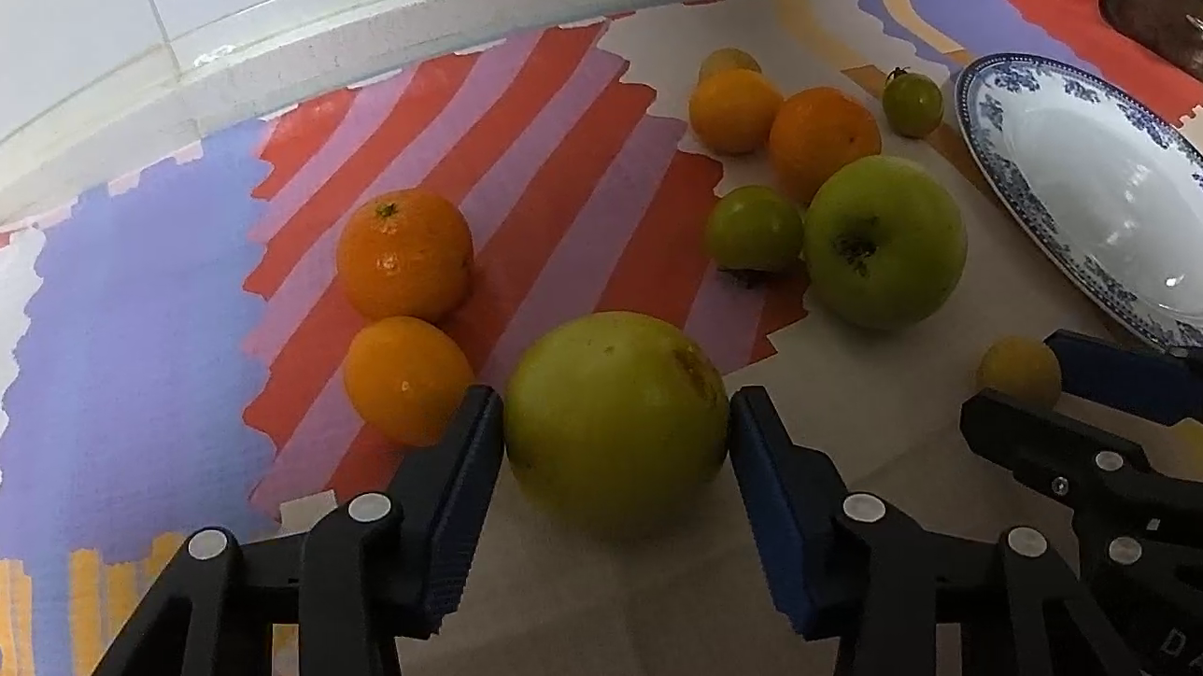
(1) Answer down or up: on screen, which way is the large yellow-green fruit at (614, 404) from the large orange at (406, 245)? Answer in JSON.
Solution: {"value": "down"}
(2) The small green fruit at (754, 232) stays put; if you carried the large orange at (406, 245) there, would you move it right or left across the image? Answer in JSON.
Solution: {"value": "right"}
(3) As seen in the frame, should the small orange at (406, 375) be carried up or down to reach the small green fruit at (754, 232)? Answer in JSON.
Solution: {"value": "up"}
(4) For a robot that picked up the large yellow-green fruit at (614, 404), which way would it carry it to reach the large orange at (406, 245), left or right in the frame? Answer in JSON.
Solution: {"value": "left"}
